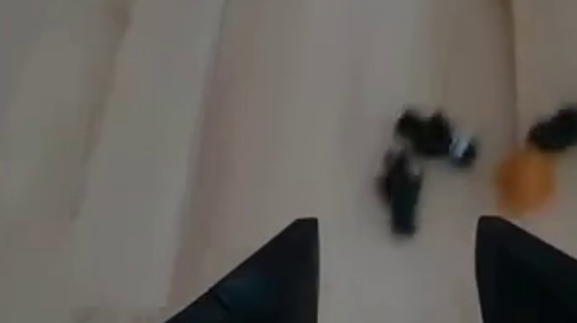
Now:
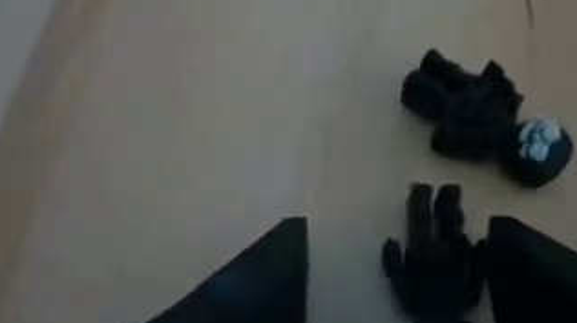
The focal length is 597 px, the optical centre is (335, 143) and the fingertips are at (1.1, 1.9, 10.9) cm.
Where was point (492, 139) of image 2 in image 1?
[441, 149]
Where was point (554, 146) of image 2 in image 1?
[466, 149]
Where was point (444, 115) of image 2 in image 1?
[417, 138]
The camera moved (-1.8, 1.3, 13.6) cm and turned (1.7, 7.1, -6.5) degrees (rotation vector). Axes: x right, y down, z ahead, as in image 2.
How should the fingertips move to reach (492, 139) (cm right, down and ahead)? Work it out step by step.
In image 1: (441, 149)
Lens distortion: small
Without the rotation = (441, 149) rotated by (-1.7, -7.1, 6.5) degrees = (364, 174)
Shift in x = 364 - 492 = -128 px
Pixels from centre = 364 - 335 = 29 px
Depth = (focal length * move right - pixels from centre * move ahead) / shift = (597 * (-1.8) - 29 * 13.6) / (-128) = (-1074.6 - 394.4) / (-128) = -1469 / (-128) = 11.5 cm
Right of the camera = (x - centre x) * depth / focal length = (492 - 335) * 11.5 / 597 = 3.0 cm
Down from the camera = (y - centre y) * depth / focal length = (139 - 143) * 11.5 / 597 = -0.1 cm
From the fingertips = (right, down, depth) - fingertips = (3.0, -0.1, 11.5) - (1.1, 1.9, 10.9) = (1.9, -2.0, 0.6) cm
Is that point where the fingertips would close? maybe
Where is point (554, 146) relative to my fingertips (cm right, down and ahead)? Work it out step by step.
In image 1: (466, 149)
Lens distortion: small
Without the rotation = (466, 149) rotated by (-1.7, -7.1, 6.5) degrees = (388, 177)
Shift in x = 388 - 554 = -166 px
Pixels from centre = 388 - 335 = 53 px
Depth = (focal length * move right - pixels from centre * move ahead) / shift = (597 * (-1.8) - 53 * 13.6) / (-166) = (-1074.6 - 720.8) / (-166) = -1795.4 / (-166) = 10.8 cm
Right of the camera = (x - centre x) * depth / focal length = (554 - 335) * 10.8 / 597 = 4.0 cm
Down from the camera = (y - centre y) * depth / focal length = (146 - 143) * 10.8 / 597 = 0.1 cm
From the fingertips = (right, down, depth) - fingertips = (4.0, 0.1, 10.8) - (1.1, 1.9, 10.9) = (2.9, -1.8, -0.1) cm
Is that point where the fingertips would close? maybe
